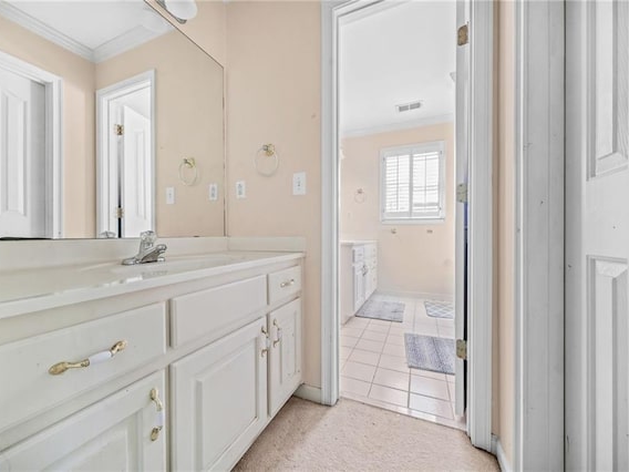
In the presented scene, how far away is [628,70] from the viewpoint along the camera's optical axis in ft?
1.78

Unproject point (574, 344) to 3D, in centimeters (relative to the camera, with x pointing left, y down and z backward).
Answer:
(-69, 29, -72)

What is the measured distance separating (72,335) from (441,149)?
4.09 metres

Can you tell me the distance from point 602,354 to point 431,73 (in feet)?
9.06

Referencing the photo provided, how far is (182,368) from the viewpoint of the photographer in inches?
28.0

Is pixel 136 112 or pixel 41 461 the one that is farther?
pixel 136 112

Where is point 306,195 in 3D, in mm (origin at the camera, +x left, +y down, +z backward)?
(47, -221, -1458)

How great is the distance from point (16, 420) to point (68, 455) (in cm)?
14

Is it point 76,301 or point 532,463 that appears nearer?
point 76,301

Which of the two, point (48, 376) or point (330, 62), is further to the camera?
point (330, 62)

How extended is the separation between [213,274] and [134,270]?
272mm

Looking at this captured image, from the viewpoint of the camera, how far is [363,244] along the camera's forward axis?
3068 mm

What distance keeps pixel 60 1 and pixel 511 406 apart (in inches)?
82.4

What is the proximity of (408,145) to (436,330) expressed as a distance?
8.43 feet

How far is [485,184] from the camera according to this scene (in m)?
1.10

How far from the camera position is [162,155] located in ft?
4.34

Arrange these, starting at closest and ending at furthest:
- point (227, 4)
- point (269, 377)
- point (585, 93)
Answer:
point (585, 93) < point (269, 377) < point (227, 4)

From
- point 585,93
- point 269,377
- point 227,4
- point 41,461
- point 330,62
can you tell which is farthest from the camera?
point 227,4

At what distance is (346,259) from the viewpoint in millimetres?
2651

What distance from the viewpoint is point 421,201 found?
12.5 ft

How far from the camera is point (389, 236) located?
13.2ft

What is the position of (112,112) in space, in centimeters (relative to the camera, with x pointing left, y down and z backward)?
(83, -50, -107)

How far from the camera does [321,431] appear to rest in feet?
3.96
